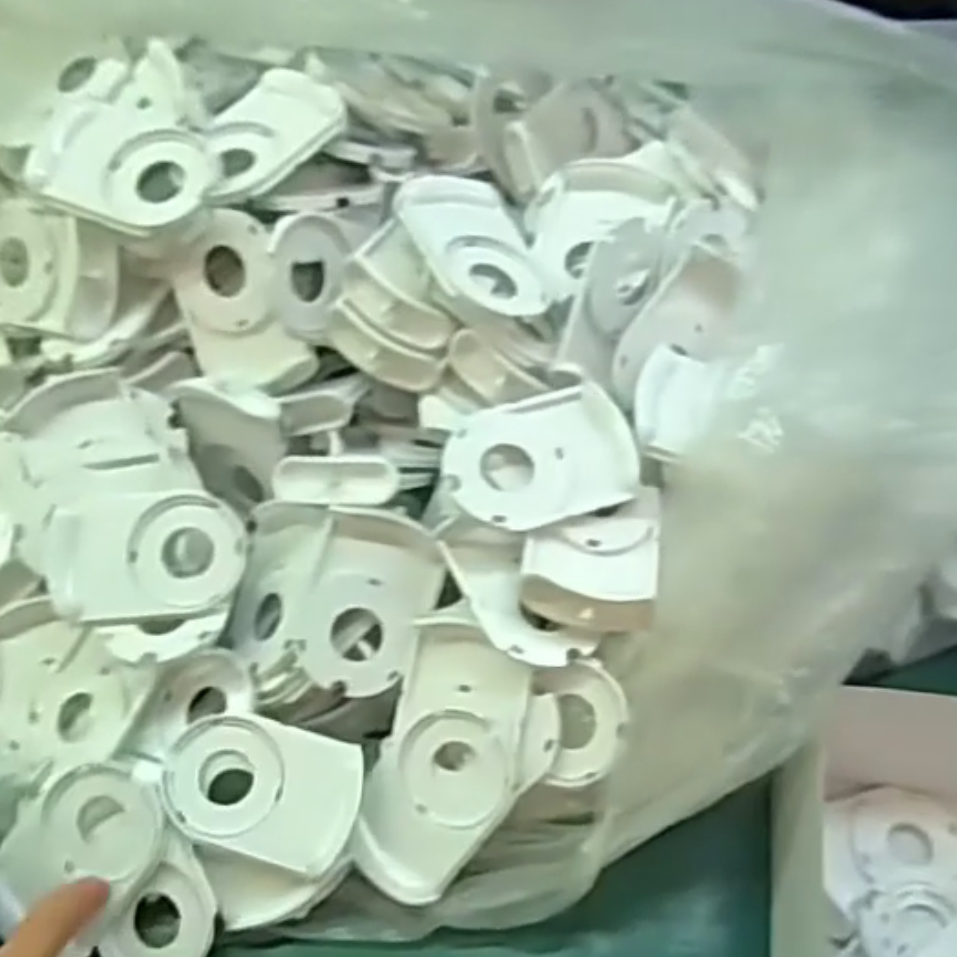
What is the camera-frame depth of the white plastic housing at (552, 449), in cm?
43.1
